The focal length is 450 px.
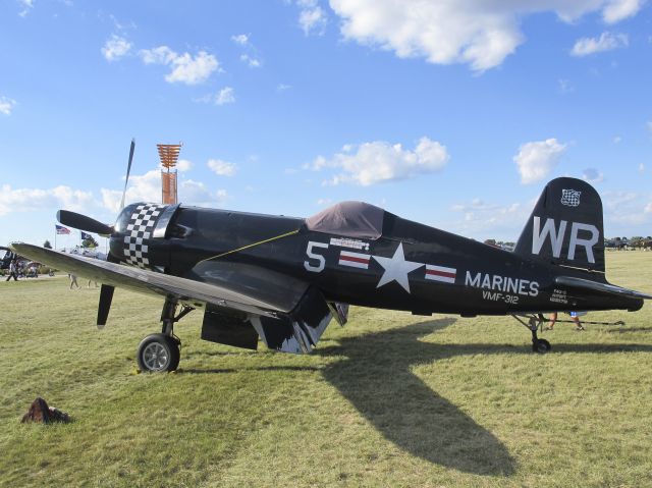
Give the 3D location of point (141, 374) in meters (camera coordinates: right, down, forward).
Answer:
(-2.35, 1.66, 5.77)

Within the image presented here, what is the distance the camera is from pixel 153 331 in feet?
28.0

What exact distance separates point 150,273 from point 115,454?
2320mm

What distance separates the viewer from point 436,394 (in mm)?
4895

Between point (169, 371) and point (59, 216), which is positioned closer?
point (169, 371)

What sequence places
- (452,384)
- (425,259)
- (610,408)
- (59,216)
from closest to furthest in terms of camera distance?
1. (610,408)
2. (452,384)
3. (425,259)
4. (59,216)

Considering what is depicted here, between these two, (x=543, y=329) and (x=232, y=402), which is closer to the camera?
(x=232, y=402)

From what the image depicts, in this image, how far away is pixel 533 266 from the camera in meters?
6.46

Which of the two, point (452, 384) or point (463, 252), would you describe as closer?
point (452, 384)

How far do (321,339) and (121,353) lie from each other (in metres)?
3.22

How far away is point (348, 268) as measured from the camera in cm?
639

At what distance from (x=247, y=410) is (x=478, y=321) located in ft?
20.3

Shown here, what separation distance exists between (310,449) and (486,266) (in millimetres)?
3808

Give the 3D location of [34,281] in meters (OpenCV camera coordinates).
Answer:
(-17.28, 2.23, 26.84)

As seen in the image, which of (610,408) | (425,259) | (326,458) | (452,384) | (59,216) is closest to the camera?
(326,458)

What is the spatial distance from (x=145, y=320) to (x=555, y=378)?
8.29 metres

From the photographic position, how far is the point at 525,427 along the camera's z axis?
399 cm

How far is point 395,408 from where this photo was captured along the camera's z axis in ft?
15.0

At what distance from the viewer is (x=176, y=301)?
564 cm

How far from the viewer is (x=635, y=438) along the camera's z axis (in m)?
3.69

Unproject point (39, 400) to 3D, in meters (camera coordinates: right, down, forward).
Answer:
(-2.70, 1.48, 4.27)

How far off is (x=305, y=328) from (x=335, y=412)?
134 cm

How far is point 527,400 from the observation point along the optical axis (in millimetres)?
4594
